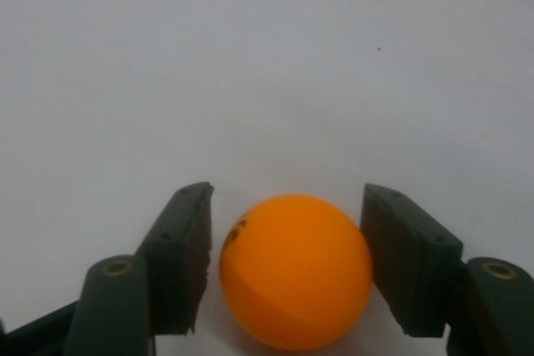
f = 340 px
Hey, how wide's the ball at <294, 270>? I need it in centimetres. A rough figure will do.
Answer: 4
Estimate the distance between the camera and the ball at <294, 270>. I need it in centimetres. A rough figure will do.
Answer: 8
